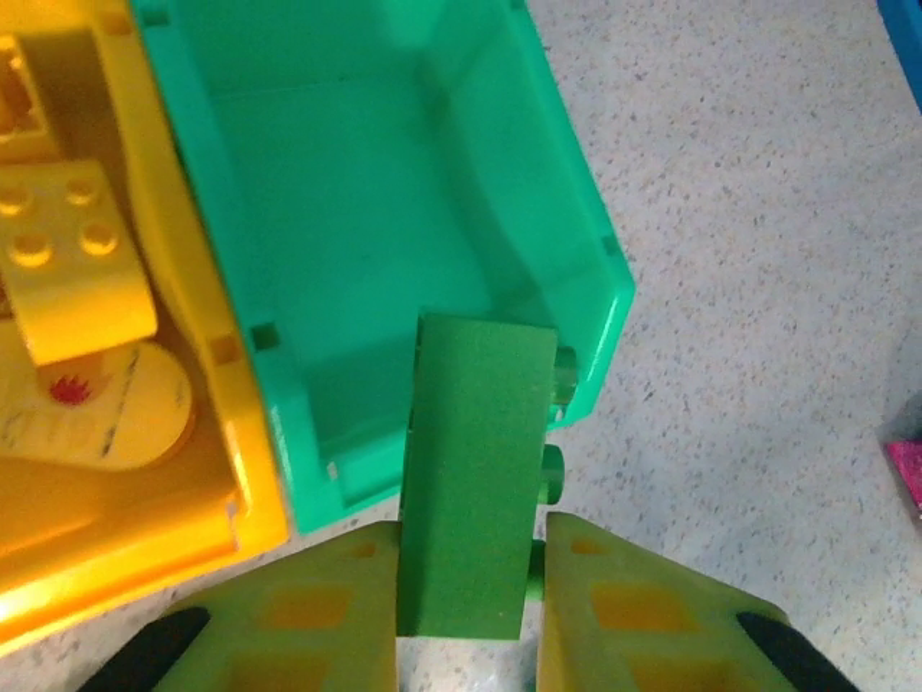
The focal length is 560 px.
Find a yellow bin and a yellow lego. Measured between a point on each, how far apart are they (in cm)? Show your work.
Yellow bin: pixel (146, 526), depth ≈ 15.2 cm
Yellow lego: pixel (78, 291), depth ≈ 15.2 cm
Difference across the image ≈ 6.7 cm
Depth difference = 15.2 − 15.2 = 0.0 cm
Distance = √(difference across the image² + depth difference²) = √(6.7² + 0.0²) = 6.7 cm
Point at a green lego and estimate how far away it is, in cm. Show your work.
Position in the image: (479, 467)
Edge pixels: (467, 638), (497, 324)
Apparent size = √((497 − 467)² + (638 − 324)²) = 315 px
Real size ≈ 4.6 cm
Depth = focal length × real size / apparent size = 560 × 4.6 / 315 = 8.2 cm
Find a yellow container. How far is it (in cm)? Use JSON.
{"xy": [94, 539], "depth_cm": 14.9}
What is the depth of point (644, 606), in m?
0.07
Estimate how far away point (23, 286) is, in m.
0.15
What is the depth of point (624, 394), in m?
0.27
